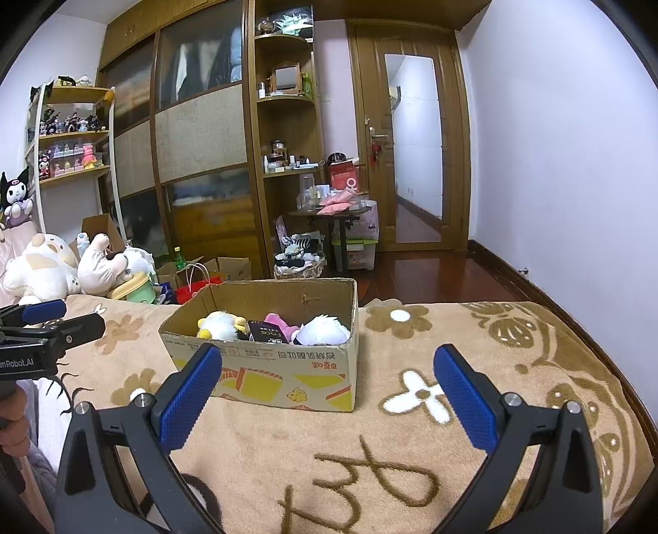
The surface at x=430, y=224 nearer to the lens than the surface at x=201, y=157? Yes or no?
No
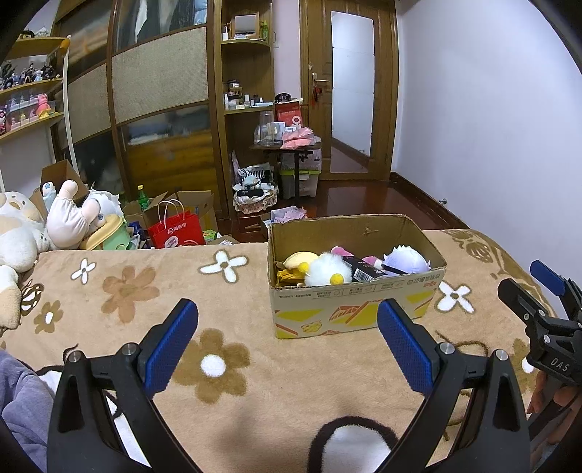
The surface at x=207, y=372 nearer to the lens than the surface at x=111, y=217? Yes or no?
Yes
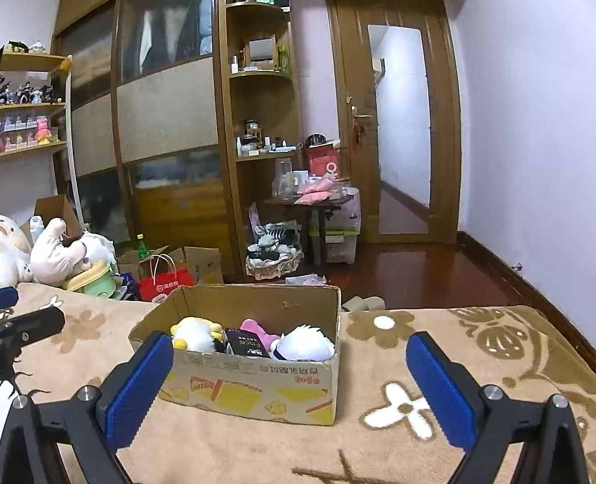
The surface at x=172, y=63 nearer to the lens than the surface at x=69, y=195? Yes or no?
Yes
